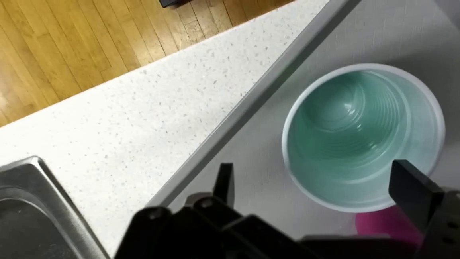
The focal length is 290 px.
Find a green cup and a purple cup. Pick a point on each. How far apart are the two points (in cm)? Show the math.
Green cup: at (350, 131), depth ≈ 28.4 cm
Purple cup: at (378, 221), depth ≈ 28.0 cm
Gap in the image plane ≈ 9.0 cm
Depth gap = 28.4 - 28.0 = 0.4 cm
Total distance = √(gap in the image plane² + depth gap²) = √(9.0² + 0.4²) = 9.0 cm
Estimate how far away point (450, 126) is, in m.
0.28
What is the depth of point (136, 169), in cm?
33.4
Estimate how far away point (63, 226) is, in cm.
37.1
